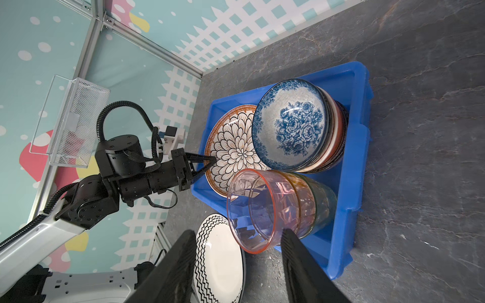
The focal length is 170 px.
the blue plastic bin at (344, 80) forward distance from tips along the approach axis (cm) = 17.5
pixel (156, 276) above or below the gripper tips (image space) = below
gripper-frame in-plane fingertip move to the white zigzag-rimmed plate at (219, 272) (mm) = left by 44, down by 371
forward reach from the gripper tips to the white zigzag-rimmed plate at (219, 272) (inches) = 7.3
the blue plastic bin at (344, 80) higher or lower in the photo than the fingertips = higher
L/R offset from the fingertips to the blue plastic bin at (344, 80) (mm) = right by 144
